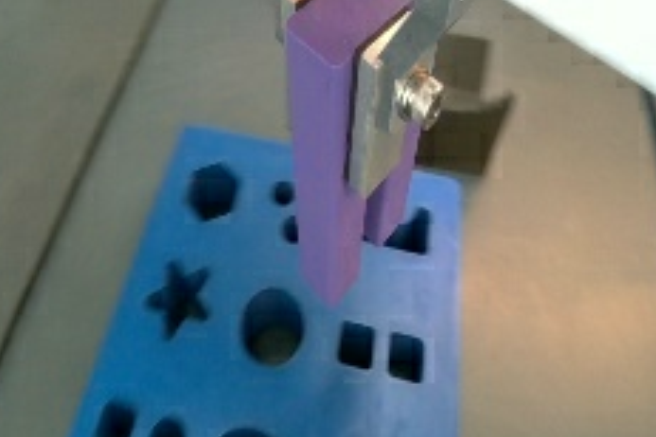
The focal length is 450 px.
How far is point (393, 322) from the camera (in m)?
0.298
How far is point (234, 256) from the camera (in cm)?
31.7
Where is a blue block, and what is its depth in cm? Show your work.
Position in the image: (362, 418)
Endpoints: (110, 333), (455, 403)
Apparent span = √((455 − 110)² + (403 − 333)²) = 352 px
Physical span ≈ 22.4 cm
Depth = focal length × physical span ÷ apparent span = 450 × 22.4 ÷ 352 = 28.6 cm
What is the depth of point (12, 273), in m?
0.346
